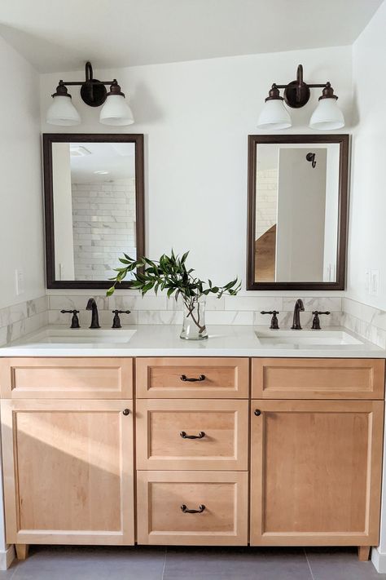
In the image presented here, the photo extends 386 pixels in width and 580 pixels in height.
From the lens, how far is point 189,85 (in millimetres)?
2420

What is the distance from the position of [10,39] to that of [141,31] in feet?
1.89

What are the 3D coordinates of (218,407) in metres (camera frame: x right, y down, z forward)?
(0.11, 0.49, 1.95)

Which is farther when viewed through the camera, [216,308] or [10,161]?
[216,308]

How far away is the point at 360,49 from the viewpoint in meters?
2.24

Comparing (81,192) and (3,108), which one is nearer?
(3,108)

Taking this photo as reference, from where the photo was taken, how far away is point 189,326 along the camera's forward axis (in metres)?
2.12

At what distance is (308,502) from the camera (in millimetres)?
1984

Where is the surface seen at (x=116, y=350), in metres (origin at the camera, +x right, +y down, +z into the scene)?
(-0.32, 0.25, 1.94)

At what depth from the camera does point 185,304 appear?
2.13m

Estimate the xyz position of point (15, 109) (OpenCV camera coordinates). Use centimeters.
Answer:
(-81, -83, 214)

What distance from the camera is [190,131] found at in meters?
2.45

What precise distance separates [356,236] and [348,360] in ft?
2.34

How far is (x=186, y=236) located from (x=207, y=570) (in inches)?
61.7

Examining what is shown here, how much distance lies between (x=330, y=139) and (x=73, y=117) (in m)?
1.31

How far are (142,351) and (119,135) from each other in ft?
3.93

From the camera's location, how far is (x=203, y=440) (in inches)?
77.6

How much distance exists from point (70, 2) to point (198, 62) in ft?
2.55

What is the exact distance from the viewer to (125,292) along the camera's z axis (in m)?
2.53

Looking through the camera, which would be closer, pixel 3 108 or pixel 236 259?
pixel 3 108

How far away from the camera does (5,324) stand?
204 cm
